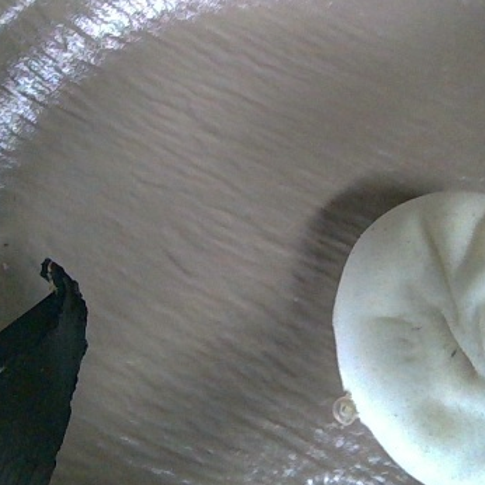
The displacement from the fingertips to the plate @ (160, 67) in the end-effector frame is 3.3 cm left, 2.8 cm up and 4.9 cm forward.
